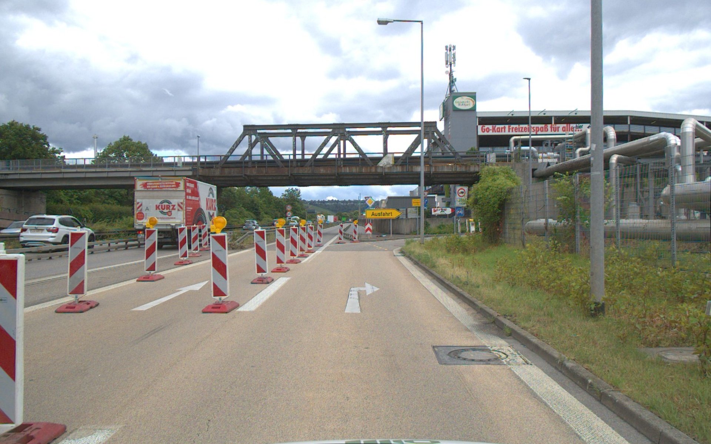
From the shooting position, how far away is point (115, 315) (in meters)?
9.74

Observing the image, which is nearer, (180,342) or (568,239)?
(180,342)

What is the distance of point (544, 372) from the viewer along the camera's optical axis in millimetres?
6161

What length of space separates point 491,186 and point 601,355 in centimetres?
2193

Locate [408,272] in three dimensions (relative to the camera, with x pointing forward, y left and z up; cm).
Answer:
(1796, -143, -156)

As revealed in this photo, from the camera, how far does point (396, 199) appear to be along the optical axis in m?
75.5

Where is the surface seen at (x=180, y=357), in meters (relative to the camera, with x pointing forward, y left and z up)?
(6.68, 2.02, -1.49)

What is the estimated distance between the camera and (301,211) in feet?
208

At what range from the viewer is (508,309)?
9.40m

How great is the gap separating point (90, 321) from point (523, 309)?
21.6 feet

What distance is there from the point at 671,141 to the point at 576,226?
63.7 feet

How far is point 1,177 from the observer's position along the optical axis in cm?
6683

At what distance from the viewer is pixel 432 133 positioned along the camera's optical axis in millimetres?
70612

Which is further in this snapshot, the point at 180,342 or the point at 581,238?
the point at 581,238

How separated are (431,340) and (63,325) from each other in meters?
5.29

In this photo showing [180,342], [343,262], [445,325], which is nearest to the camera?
[180,342]

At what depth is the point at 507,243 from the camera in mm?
23258

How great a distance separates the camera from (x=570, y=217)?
19599 mm

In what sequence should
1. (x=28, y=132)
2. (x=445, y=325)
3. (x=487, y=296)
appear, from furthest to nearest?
(x=28, y=132)
(x=487, y=296)
(x=445, y=325)

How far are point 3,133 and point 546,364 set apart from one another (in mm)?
89383

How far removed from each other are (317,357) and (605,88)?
5.46 metres

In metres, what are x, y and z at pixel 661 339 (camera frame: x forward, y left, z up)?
(6.99, -3.52, -1.35)

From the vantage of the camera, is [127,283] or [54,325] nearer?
[54,325]
